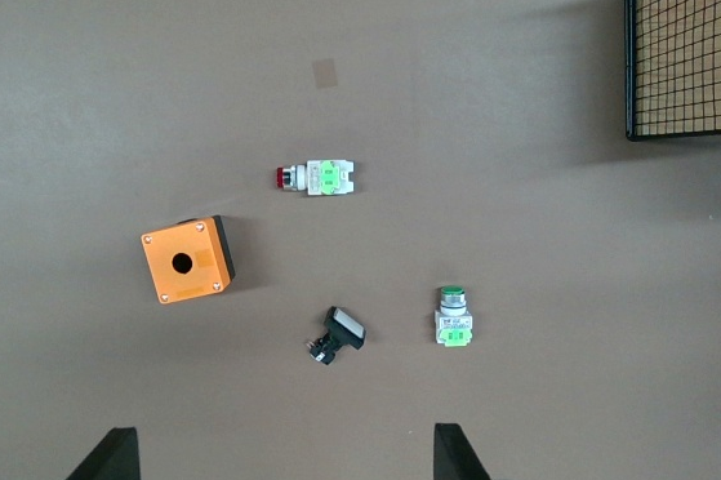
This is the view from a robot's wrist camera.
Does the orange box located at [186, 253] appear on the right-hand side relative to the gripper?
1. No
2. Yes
1
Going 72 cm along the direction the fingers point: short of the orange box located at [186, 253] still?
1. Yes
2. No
2
